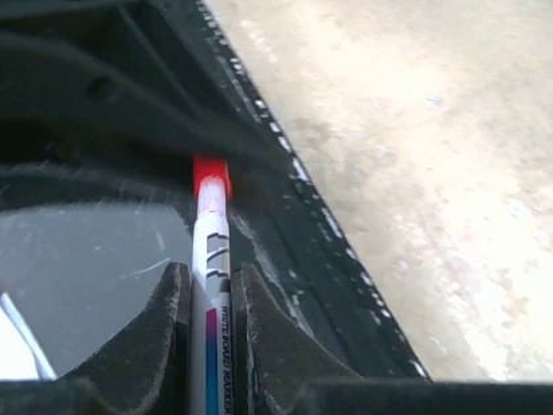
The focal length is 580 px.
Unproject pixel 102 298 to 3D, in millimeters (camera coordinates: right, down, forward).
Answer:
(-161, 84, 526)

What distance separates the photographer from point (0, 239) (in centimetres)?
58.8

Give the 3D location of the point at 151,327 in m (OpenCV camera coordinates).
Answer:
(-0.023, 0.022, 0.106)

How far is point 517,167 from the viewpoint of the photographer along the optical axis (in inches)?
14.16

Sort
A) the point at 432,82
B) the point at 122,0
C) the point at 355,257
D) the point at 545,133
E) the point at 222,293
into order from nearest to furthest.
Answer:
the point at 222,293 < the point at 122,0 < the point at 545,133 < the point at 432,82 < the point at 355,257

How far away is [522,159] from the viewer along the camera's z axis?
358 millimetres

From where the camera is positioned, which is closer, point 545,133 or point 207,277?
point 207,277

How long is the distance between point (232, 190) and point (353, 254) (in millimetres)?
233

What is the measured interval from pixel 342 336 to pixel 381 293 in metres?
0.04

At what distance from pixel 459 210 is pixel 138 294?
0.28 meters

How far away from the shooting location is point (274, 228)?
438mm

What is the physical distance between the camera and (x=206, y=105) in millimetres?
197

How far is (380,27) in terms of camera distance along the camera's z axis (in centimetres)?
38.8

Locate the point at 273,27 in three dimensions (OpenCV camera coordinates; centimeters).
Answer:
(-0.3, -13.0, 42.3)

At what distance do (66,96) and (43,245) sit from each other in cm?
45.6

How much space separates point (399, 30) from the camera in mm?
382

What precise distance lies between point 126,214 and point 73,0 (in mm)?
356

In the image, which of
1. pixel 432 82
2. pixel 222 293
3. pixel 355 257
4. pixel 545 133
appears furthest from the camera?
pixel 355 257

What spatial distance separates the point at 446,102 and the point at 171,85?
23.9 centimetres

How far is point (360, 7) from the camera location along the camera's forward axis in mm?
392

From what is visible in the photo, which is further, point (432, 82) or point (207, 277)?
point (432, 82)

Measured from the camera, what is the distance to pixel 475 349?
383 mm
